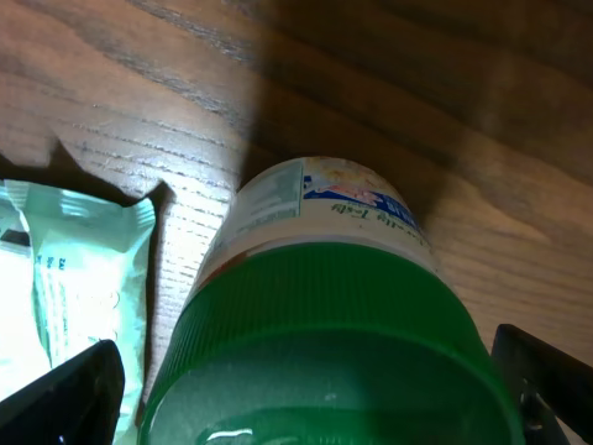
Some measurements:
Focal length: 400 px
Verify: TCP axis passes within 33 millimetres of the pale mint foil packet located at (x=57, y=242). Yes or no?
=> No
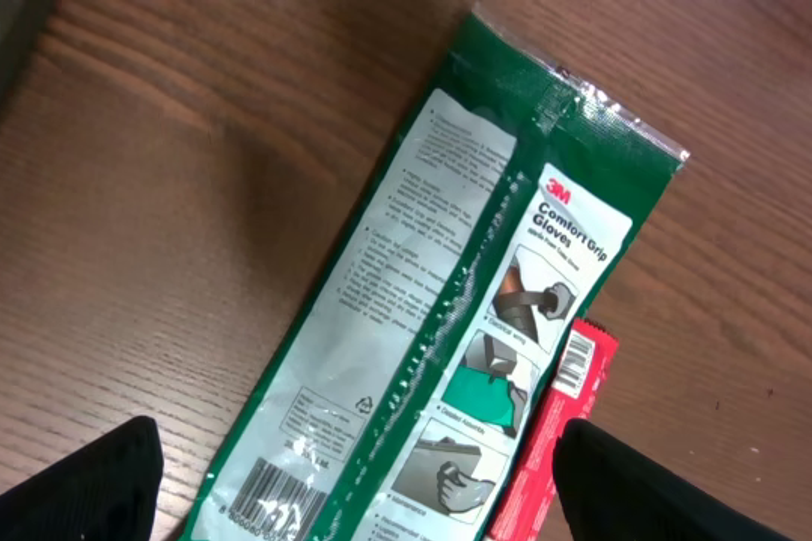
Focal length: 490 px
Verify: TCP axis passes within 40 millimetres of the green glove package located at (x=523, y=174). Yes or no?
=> No
